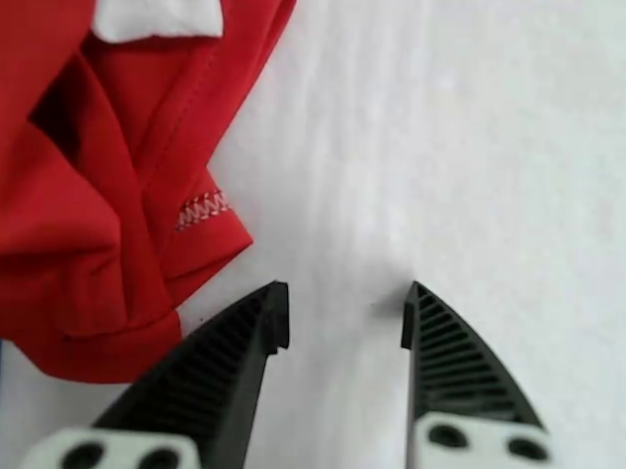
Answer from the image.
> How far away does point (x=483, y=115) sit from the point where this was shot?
Looks like 4.5 inches.
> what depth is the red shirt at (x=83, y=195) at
Roughly 3.9 inches.
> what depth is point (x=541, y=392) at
It's about 4.7 inches away.
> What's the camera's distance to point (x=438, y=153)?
I'd estimate 4.6 inches.
